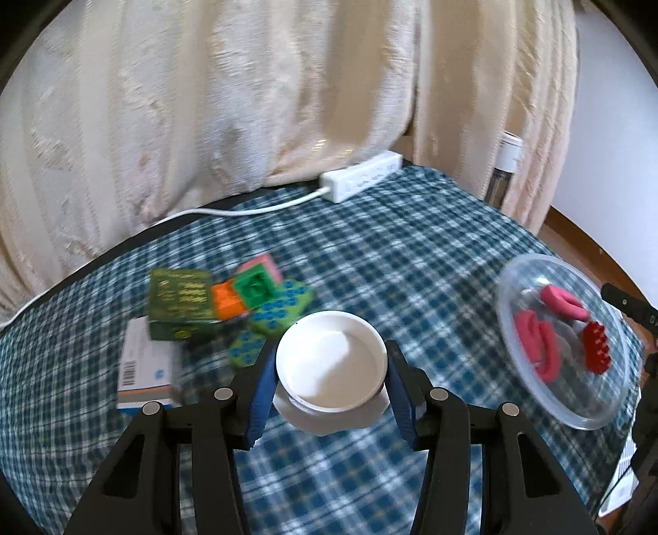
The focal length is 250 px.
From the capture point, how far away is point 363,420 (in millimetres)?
101

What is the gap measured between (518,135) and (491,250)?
661mm

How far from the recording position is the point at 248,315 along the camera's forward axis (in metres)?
0.237

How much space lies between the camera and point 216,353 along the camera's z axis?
206 millimetres

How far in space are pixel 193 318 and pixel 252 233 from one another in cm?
17.2

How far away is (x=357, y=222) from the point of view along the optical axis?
34.2 centimetres

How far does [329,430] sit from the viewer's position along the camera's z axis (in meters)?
0.102

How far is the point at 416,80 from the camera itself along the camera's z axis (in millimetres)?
374

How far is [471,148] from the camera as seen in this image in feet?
1.493

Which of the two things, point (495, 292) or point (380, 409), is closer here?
point (380, 409)

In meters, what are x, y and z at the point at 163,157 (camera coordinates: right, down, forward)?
(-0.249, -0.181, 0.286)

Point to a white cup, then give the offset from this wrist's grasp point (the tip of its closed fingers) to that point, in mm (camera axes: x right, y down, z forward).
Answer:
(331, 367), offset (1, 3, -27)

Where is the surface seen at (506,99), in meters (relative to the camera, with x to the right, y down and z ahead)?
(0.373, -0.378, 0.332)

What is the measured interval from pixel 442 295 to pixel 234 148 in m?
0.321

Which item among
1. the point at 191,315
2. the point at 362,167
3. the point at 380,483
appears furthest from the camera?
the point at 362,167

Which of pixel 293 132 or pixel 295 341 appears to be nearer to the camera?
pixel 295 341

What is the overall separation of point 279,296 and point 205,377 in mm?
102

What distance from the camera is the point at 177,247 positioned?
0.319m
